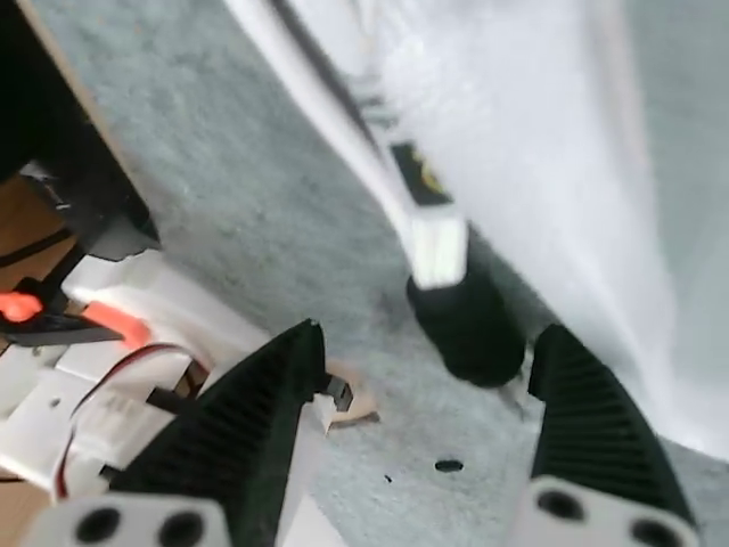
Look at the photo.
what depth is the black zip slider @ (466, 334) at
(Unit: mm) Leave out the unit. 121
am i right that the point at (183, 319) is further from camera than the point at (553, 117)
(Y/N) Y
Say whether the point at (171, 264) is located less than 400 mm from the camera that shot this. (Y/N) Y
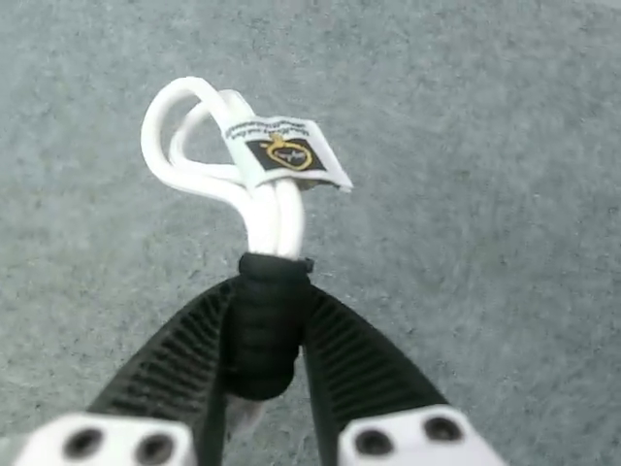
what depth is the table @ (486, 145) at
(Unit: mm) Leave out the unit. 334
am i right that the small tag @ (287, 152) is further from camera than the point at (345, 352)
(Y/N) Y
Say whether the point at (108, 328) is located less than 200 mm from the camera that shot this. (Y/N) N
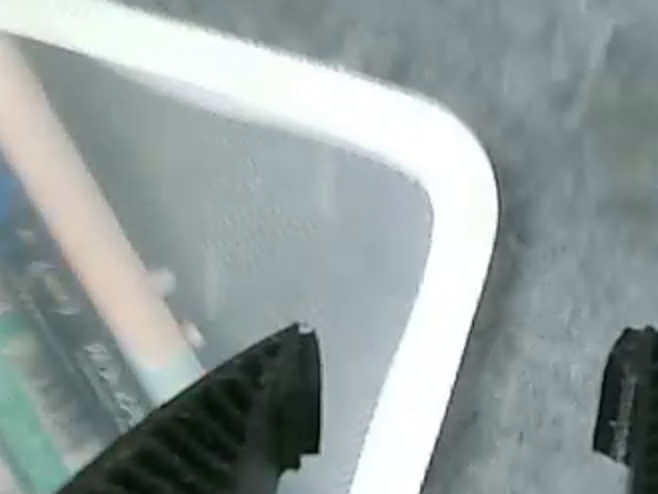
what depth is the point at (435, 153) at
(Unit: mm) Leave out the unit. 168
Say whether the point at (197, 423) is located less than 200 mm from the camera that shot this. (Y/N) Y
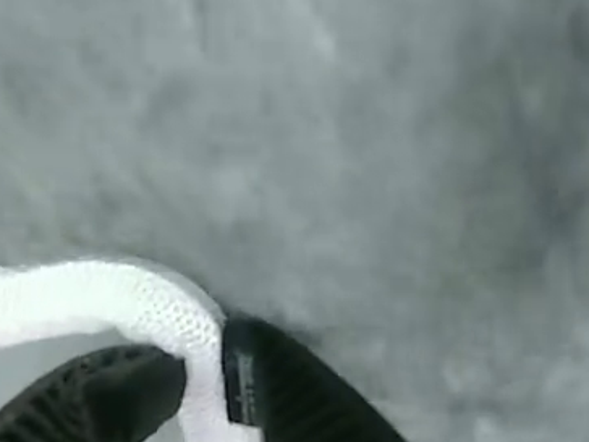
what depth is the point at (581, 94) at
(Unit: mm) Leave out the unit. 88
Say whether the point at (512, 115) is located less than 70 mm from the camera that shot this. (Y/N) N
